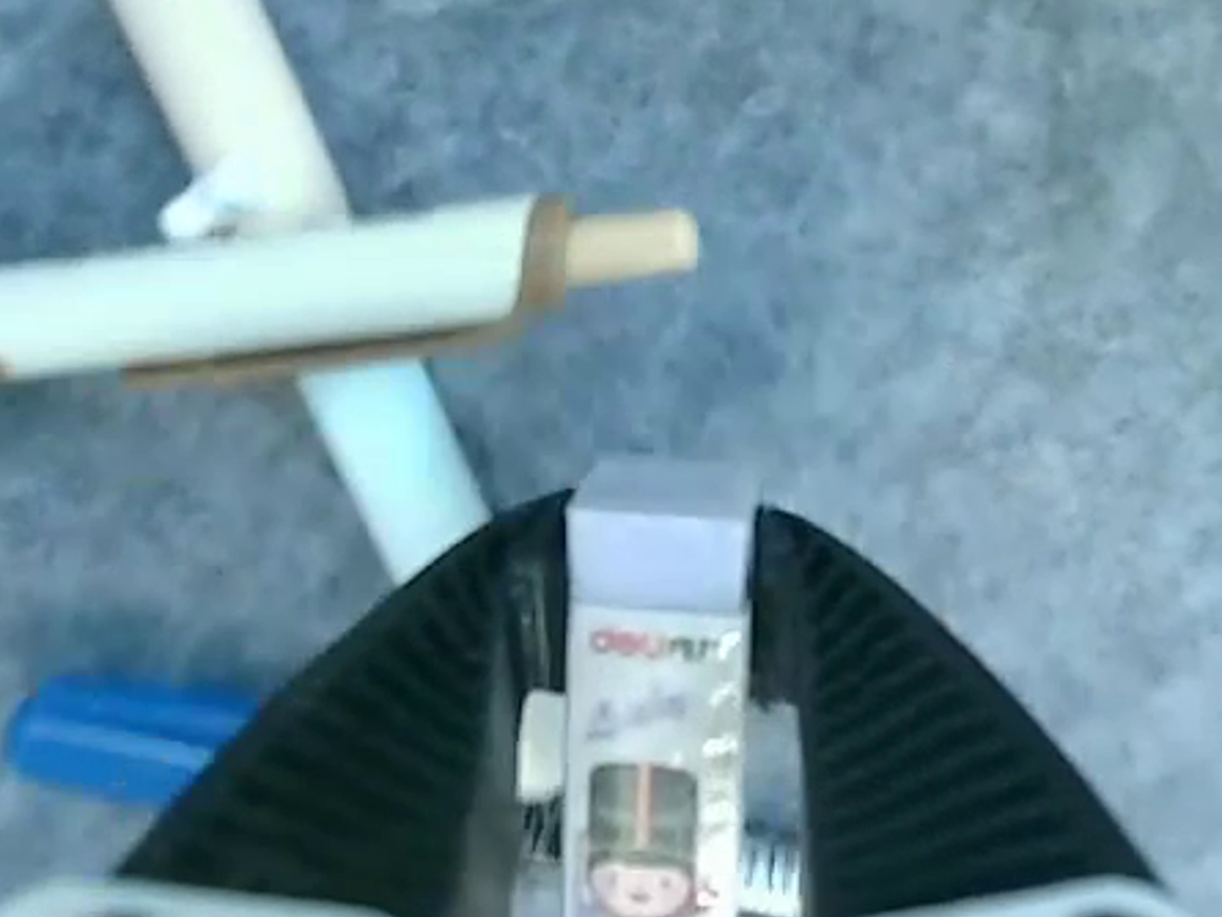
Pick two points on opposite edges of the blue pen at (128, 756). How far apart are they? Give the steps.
True span ≈ 1.3 cm
Opposite edges: (126, 801), (132, 678)
Apparent span = √((132 − 126)² + (801 − 678)²) = 123 px
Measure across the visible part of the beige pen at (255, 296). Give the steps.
True span ≈ 1.2 cm
Opposite edges: (248, 241), (265, 369)
Apparent span = √((265 − 248)² + (369 − 241)²) = 129 px
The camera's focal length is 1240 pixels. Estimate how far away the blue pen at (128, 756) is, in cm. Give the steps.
Depth = focal length × true span / apparent span = 1240 × 1.3 / 123 = 13.1 cm
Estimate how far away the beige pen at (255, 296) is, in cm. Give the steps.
Depth = focal length × true span / apparent span = 1240 × 1.2 / 129 = 11.5 cm
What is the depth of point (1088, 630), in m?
0.147
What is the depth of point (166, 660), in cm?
14.5
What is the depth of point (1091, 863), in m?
0.081
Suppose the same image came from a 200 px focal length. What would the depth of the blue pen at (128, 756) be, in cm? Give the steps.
Depth = focal length × true span / apparent span = 200 × 1.3 / 123 = 2.1 cm
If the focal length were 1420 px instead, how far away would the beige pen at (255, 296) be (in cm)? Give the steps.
Depth = focal length × true span / apparent span = 1420 × 1.2 / 129 = 13.2 cm
